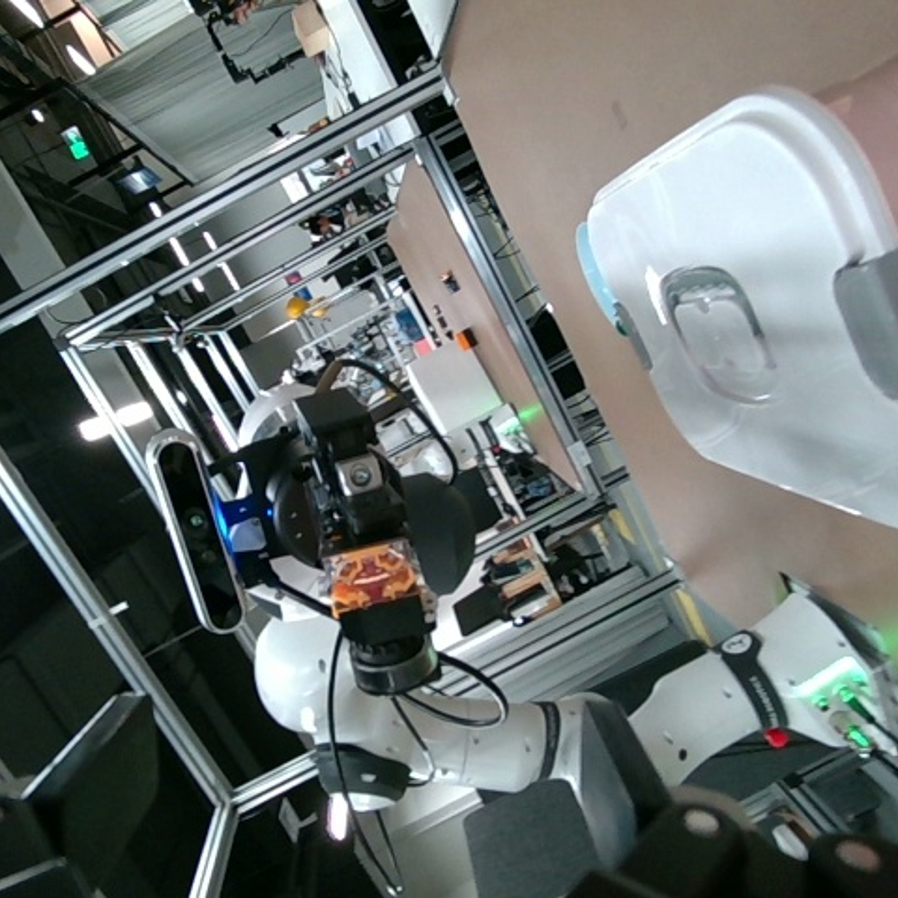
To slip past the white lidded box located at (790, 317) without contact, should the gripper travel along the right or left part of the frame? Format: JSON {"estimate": "left"}
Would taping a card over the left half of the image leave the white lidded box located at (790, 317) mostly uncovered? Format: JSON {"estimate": "yes"}
